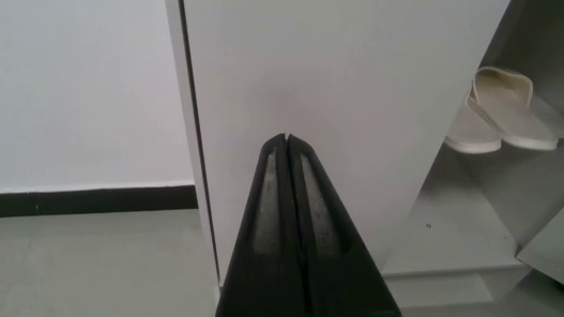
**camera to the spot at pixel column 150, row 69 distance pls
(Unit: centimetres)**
It's roughly 54.8 centimetres from the lens.

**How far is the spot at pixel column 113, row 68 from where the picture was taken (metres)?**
I'd say 0.540 metres.

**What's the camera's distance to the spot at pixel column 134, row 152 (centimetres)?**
Around 65.6 centimetres.

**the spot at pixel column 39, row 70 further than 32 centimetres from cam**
Yes.

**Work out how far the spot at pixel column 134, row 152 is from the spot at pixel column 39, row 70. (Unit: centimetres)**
Somewhere around 20.7 centimetres.

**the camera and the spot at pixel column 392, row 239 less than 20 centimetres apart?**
No.

